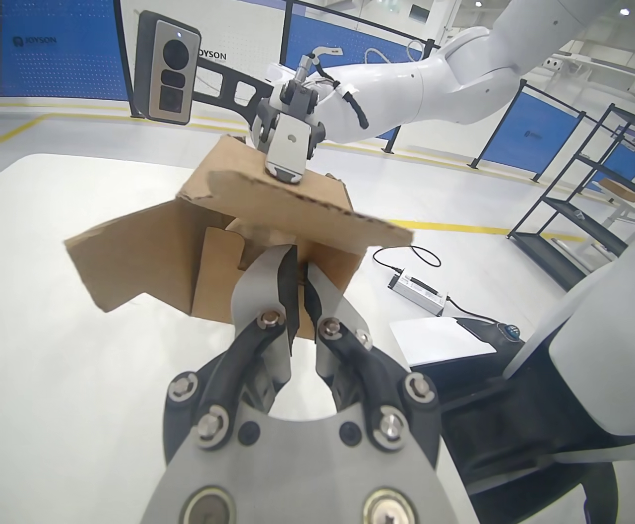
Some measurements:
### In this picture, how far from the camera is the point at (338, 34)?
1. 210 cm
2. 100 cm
1

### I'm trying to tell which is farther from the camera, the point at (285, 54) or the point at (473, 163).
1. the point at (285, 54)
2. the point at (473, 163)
2

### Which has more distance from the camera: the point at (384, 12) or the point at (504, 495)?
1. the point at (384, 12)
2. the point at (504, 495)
1

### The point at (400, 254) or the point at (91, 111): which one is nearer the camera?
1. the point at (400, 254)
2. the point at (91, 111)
1

